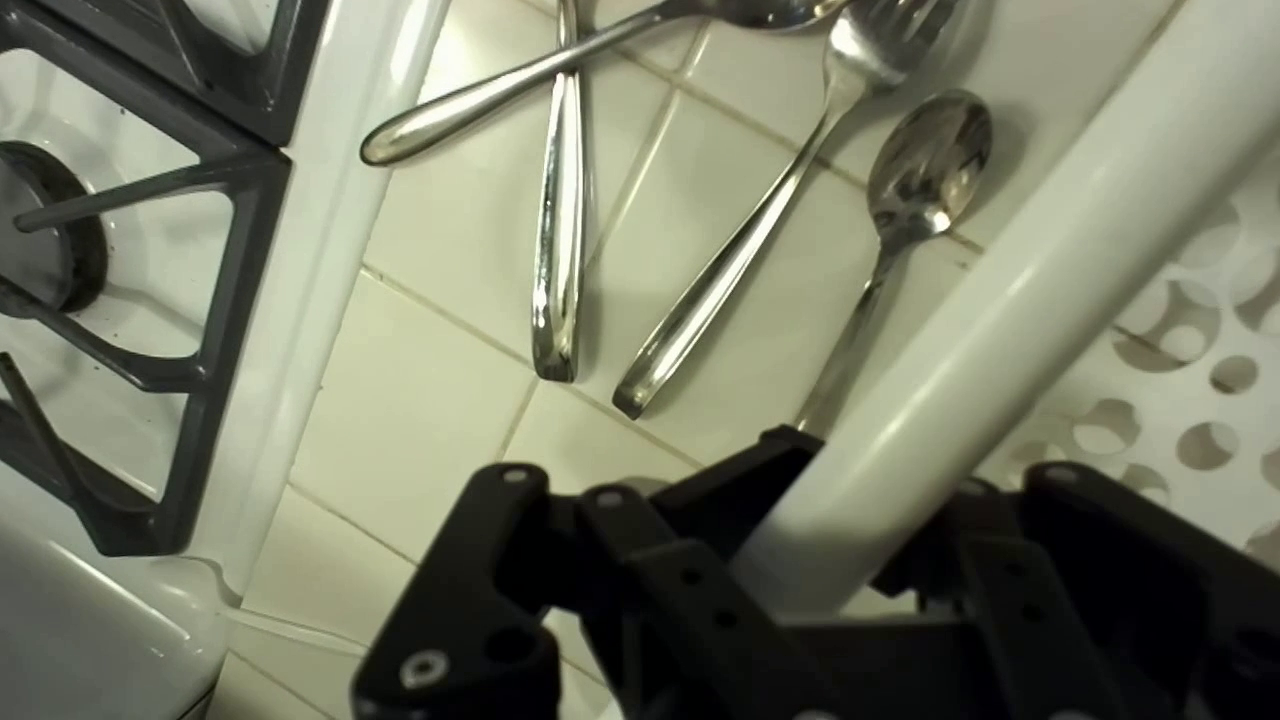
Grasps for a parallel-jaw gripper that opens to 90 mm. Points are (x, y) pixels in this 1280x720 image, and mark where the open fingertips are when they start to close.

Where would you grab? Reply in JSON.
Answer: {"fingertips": [[820, 139], [1036, 191]]}

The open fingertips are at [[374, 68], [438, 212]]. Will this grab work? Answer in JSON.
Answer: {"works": true}

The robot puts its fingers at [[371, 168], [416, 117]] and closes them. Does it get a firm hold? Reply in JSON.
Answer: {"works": false, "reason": "finger_hits_object"}

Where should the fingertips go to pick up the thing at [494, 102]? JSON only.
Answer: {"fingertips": [[411, 39], [440, 216]]}

